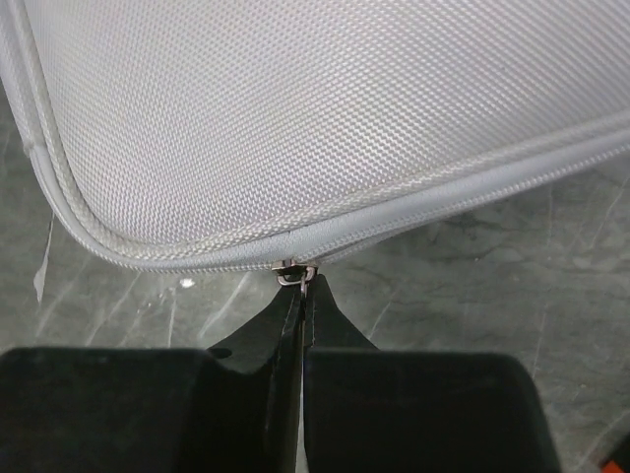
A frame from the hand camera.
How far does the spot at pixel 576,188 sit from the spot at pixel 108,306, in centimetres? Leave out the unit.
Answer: 26.9
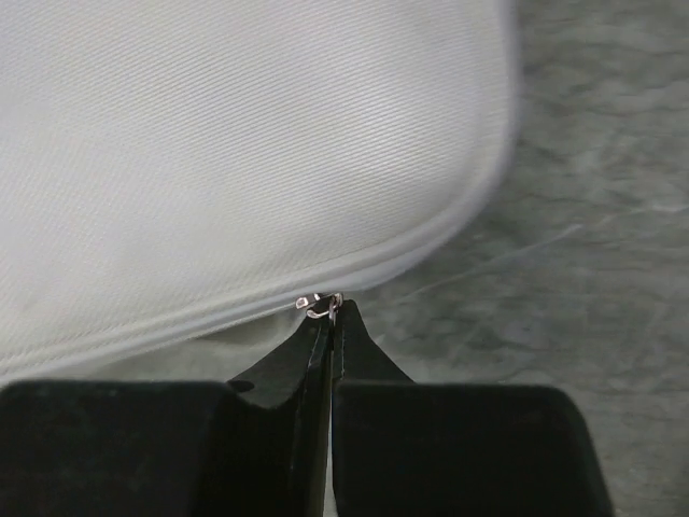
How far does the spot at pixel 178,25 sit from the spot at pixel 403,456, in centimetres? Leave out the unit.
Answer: 20.1
